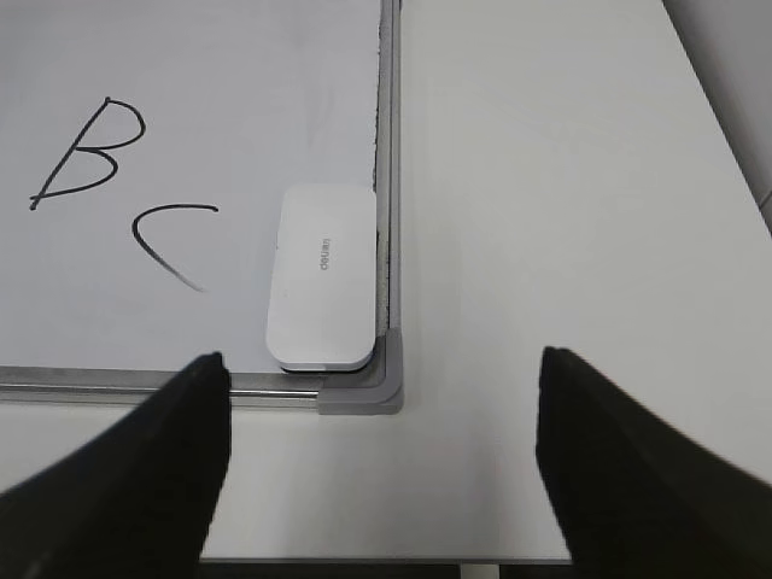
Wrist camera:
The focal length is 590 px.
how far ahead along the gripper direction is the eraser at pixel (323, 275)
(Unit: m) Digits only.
0.221
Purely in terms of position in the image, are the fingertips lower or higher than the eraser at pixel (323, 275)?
lower
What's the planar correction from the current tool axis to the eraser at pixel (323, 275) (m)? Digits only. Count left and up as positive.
0.032, -0.077
